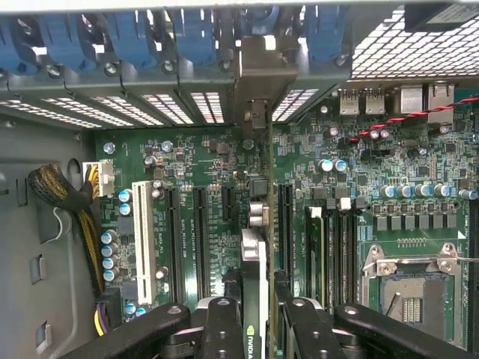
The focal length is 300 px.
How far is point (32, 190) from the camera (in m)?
0.146
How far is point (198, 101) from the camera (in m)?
0.135
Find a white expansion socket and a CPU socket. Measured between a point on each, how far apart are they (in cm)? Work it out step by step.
White expansion socket: at (142, 233), depth ≈ 20.6 cm
CPU socket: at (408, 288), depth ≈ 22.0 cm
Gap in the image plane ≈ 20.0 cm
Depth gap = 22.0 - 20.6 = 1.4 cm
Distance = √(gap in the image plane² + depth gap²) = √(20.0² + 1.4²) = 20.0 cm
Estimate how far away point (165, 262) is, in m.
0.218
